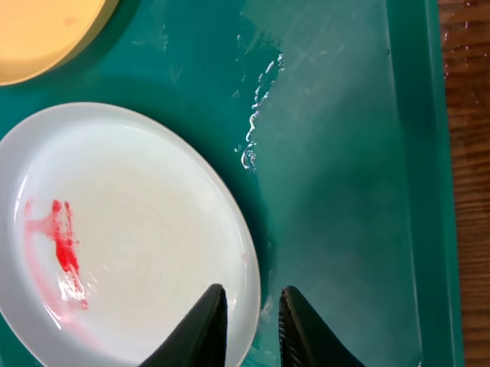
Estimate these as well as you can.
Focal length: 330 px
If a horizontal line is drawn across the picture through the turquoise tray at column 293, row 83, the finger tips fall below it.
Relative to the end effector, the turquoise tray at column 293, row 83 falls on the right.
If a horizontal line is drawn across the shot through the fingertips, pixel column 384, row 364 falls below it.
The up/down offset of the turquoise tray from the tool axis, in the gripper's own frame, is 4.8 centimeters up.
